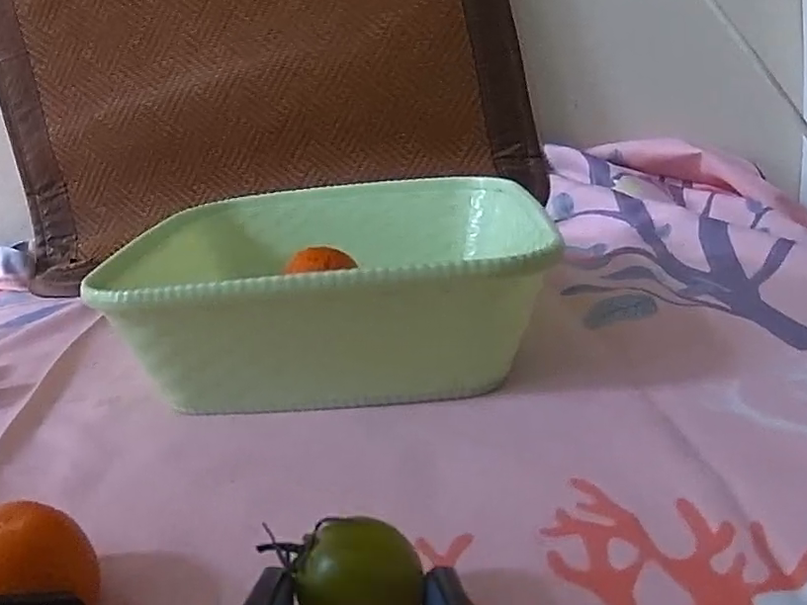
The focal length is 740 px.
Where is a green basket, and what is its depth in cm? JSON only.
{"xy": [428, 318], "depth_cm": 23.5}
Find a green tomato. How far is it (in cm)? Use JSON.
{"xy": [357, 572], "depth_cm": 13.6}
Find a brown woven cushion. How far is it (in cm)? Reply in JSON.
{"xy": [274, 1], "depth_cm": 46.0}
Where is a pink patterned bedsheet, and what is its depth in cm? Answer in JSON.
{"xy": [747, 434], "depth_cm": 21.7}
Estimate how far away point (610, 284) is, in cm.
34.6
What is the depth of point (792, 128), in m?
0.508
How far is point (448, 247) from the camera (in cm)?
37.1
